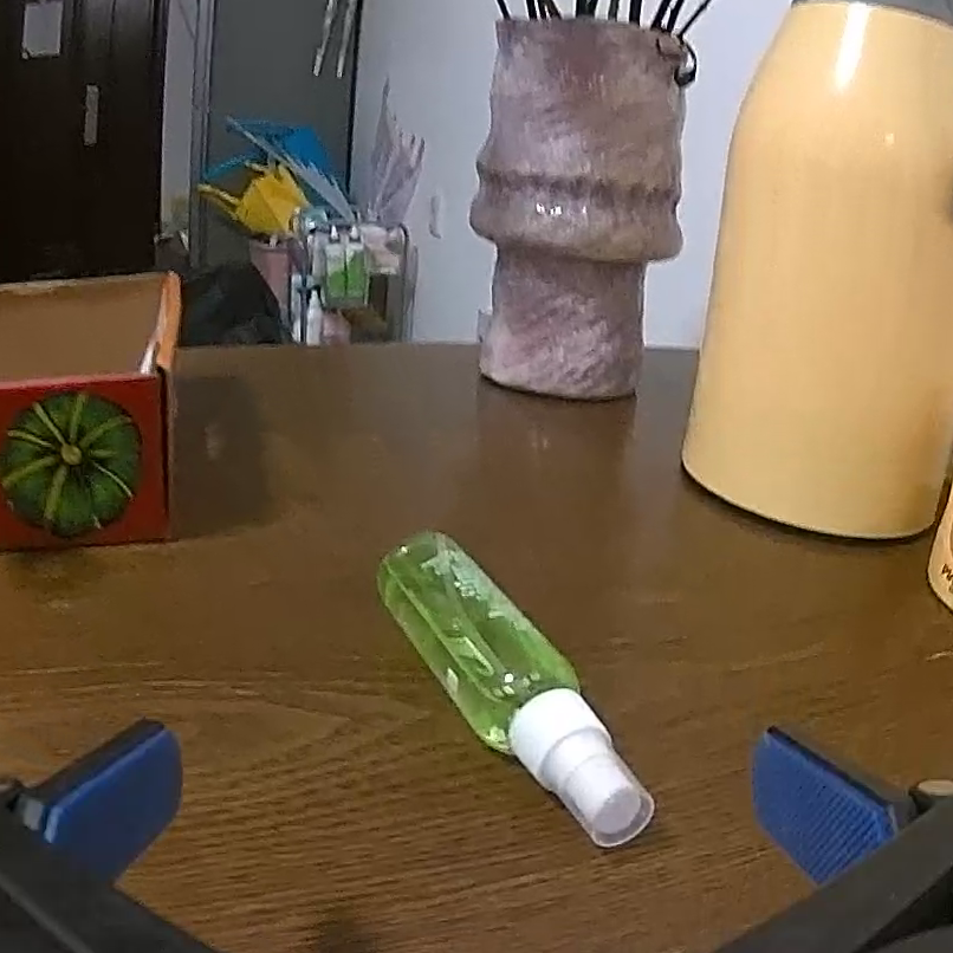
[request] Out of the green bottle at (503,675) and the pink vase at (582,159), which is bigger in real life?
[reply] The pink vase.
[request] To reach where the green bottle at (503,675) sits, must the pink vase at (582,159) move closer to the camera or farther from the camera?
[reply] Closer.
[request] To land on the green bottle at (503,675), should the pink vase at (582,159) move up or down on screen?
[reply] Down.
